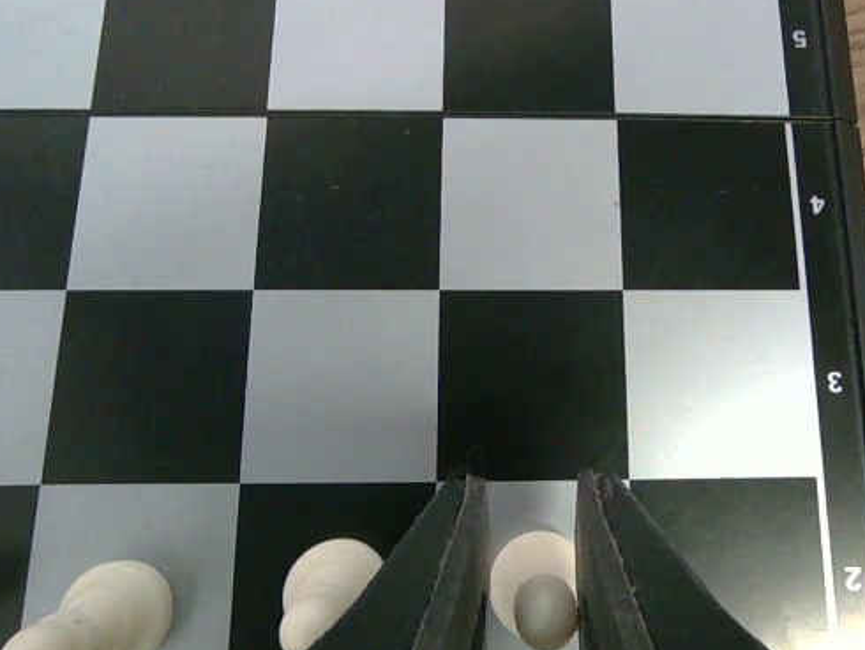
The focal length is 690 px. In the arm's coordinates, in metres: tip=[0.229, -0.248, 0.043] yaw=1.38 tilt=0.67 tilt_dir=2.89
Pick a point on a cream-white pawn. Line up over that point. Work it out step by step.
Cream-white pawn: pixel (329, 578)
Spot straight below the gripper: (529, 507)
Error right in the picture ≈ -0.030 m
Error up in the picture ≈ -0.010 m
Picture right, in the arm's axes = (cos(yaw), sin(yaw)) = (cos(1.38), sin(1.38)) = (0.190, 0.982)
Picture up, in the arm's axes = (-sin(yaw), cos(yaw)) = (-0.982, 0.190)
Move = error right × picture right + error up × picture up = -0.030 × (0.190, 0.982) + (-0.010) × (-0.982, 0.190) = (0.004, -0.031) m
Goal = tip + move = (0.229, -0.248) + (0.004, -0.031) = (0.233, -0.279) m
Length of the move = √(0.004² + (-0.031)²) = 0.031 m
Already lined up (within 0.02 m)? 0.031 ≥ 0.02, so no
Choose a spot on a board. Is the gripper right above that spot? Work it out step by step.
Board: pixel (399, 165)
Spot straight below the gripper: (529, 507)
Error right in the picture ≈ -0.022 m
Error up in the picture ≈ 0.058 m
Picture right, in the arm's axes = (cos(yaw), sin(yaw)) = (cos(1.38), sin(1.38)) = (0.190, 0.982)
Picture up, in the arm's axes = (-sin(yaw), cos(yaw)) = (-0.982, 0.190)
Move = error right × picture right + error up × picture up = -0.022 × (0.190, 0.982) + 0.058 × (-0.982, 0.190) = (-0.061, -0.011) m
Goal = tip + move = (0.229, -0.248) + (-0.061, -0.011) = (0.168, -0.259) m
Length of the move = √((-0.061)² + (-0.011)²) = 0.062 m
Lined up (within 0.02 m)? 0.062 ≥ 0.02, so no
